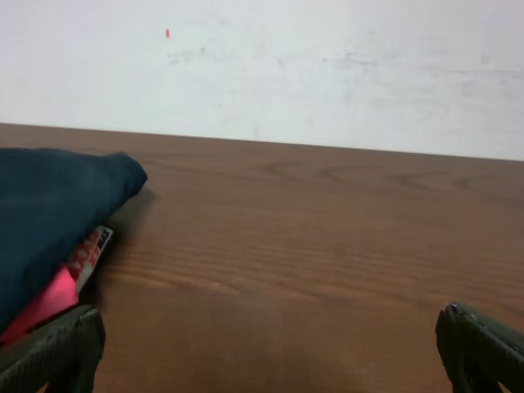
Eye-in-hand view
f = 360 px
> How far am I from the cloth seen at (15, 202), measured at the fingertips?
About 26.3 centimetres straight-line.
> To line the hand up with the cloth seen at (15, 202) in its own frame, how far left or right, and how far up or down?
Move the gripper 19.6 centimetres to the left and 4.9 centimetres down.
